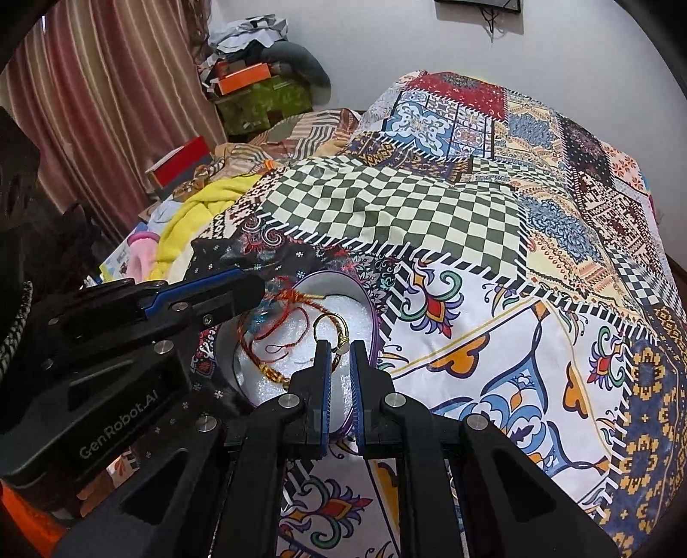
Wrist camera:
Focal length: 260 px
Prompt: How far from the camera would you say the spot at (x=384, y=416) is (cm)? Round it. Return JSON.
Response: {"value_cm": 7}

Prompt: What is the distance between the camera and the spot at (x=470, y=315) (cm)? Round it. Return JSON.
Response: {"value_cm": 15}

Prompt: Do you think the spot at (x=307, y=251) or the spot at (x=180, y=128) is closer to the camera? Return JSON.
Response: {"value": "spot at (x=307, y=251)"}

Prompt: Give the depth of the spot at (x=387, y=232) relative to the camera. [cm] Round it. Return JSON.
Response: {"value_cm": 20}

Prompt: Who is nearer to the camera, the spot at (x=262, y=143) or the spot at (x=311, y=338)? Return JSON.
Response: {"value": "spot at (x=311, y=338)"}

